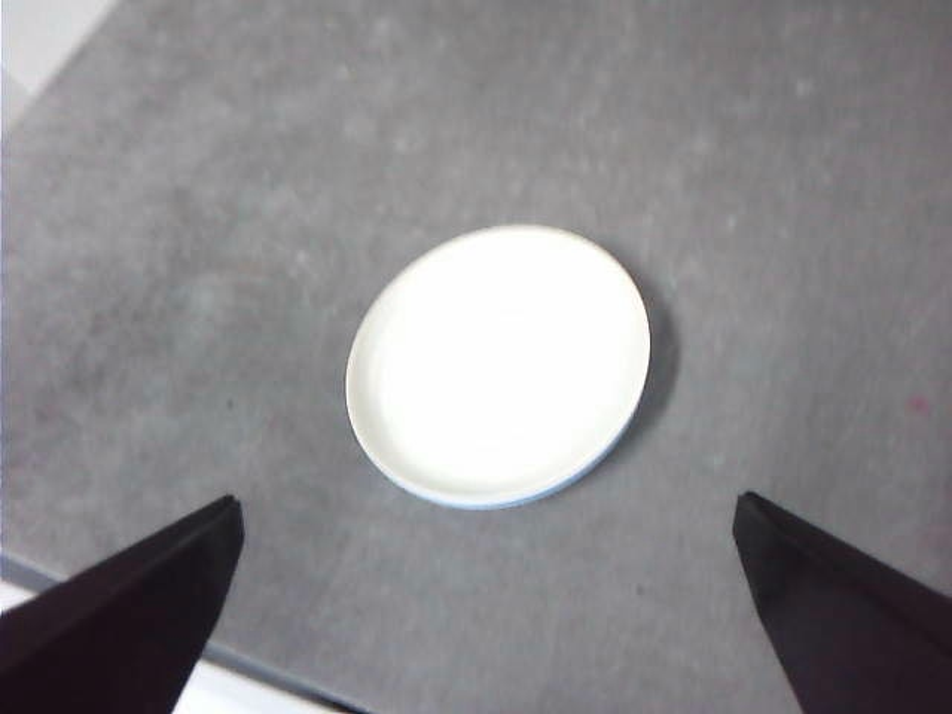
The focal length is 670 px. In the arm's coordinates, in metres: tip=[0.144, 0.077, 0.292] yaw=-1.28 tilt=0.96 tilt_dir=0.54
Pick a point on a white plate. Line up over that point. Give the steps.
White plate: at (497, 365)
Going straight down, the gripper lands at: (656, 679)
Offset right in the picture ≈ -0.082 m
Offset up in the picture ≈ 0.195 m
Picture right, in the arm's axes = (cos(yaw), sin(yaw)) = (cos(-1.28), sin(-1.28)) = (0.287, -0.958)
Picture up, in the arm's axes = (-sin(yaw), cos(yaw)) = (0.958, 0.287)
Move = offset right * picture right + offset up * picture up = -0.082 * (0.287, -0.958) + 0.195 * (0.958, 0.287) = (0.163, 0.135) m
New position = tip + move = (0.144, 0.077) + (0.163, 0.135) = (0.307, 0.212) m
Length of the move = sqrt(0.163^2 + 0.135^2) = 0.212 m
Lined up to begin with (within 0.02 m)? 0.212 >= 0.02, so no
